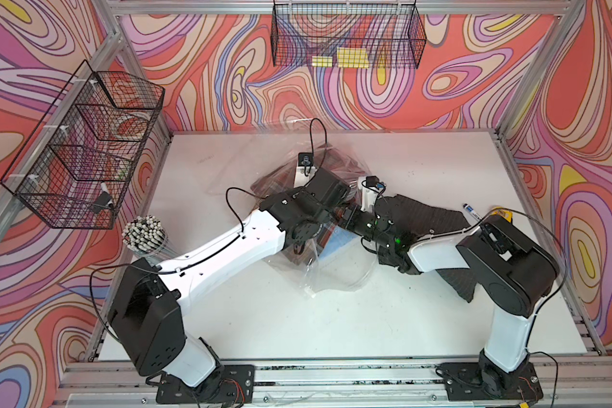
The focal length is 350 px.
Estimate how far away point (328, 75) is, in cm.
110.9
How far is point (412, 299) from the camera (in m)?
0.872
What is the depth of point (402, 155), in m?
1.185
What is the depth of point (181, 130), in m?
1.262
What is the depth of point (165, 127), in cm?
121.5
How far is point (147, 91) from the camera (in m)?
0.869
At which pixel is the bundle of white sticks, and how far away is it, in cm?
(141, 233), 77.3 cm
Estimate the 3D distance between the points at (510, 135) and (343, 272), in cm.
79.8
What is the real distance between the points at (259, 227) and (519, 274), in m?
0.382
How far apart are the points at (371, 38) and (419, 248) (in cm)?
62.4
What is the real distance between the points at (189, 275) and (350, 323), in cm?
50.8
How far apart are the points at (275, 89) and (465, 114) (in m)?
0.662
